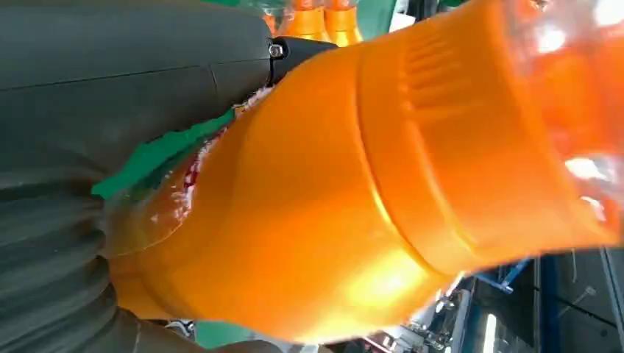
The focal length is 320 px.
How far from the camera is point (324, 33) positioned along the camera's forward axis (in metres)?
0.42

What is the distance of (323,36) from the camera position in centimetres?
41.5

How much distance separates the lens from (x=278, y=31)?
0.36m
